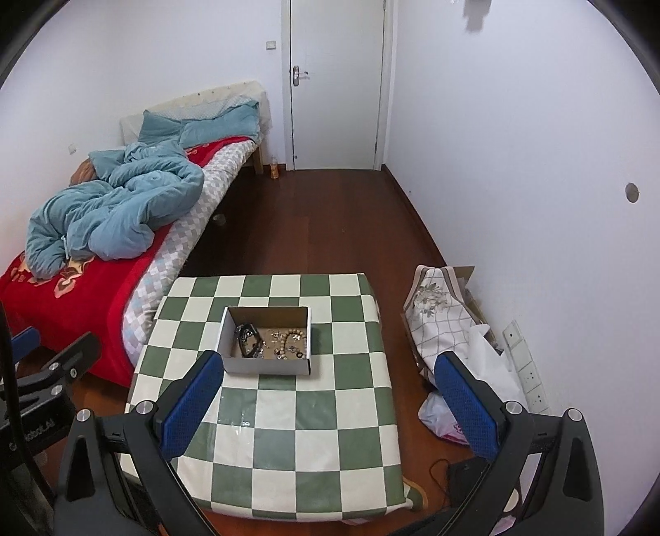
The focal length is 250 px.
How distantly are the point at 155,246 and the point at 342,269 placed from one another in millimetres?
928

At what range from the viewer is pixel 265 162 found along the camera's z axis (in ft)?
7.41

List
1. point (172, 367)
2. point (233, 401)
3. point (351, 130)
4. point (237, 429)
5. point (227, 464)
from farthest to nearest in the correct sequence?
point (351, 130), point (172, 367), point (233, 401), point (237, 429), point (227, 464)

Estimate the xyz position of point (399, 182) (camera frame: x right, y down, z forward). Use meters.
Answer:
(0.607, -0.825, 1.984)

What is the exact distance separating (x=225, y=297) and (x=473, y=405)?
2.085 feet

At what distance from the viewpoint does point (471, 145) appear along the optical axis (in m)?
0.90

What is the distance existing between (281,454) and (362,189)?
2.06 meters

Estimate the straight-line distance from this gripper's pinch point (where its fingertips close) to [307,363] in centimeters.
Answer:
34.0

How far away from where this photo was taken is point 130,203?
0.58 m

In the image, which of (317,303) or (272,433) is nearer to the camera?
(272,433)

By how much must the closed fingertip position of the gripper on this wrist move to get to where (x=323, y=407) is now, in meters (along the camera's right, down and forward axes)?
(-0.010, 0.202, 0.308)

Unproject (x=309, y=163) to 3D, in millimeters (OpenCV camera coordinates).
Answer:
(-179, -1148, 2321)

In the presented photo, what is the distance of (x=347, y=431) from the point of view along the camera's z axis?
40.4cm

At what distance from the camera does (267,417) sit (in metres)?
0.42

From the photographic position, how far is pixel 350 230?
1622 millimetres

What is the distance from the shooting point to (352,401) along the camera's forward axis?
0.45 metres

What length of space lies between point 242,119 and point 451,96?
62.33 inches

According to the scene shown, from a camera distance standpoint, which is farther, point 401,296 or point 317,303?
point 401,296

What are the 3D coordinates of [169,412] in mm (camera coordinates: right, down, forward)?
(-54, 45, 66)

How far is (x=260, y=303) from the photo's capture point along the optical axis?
61.0 centimetres

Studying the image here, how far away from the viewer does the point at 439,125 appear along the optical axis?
114.8cm

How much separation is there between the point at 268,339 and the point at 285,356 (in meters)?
0.06

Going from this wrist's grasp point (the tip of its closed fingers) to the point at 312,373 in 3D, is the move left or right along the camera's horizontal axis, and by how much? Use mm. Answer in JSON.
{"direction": "left", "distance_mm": 33}

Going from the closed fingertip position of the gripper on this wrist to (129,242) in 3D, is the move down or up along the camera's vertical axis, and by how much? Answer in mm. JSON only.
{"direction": "up", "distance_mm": 154}

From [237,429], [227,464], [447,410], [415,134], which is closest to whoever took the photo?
[227,464]

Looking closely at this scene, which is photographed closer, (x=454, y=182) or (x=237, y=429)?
(x=237, y=429)

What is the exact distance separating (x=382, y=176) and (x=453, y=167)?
129.3 cm
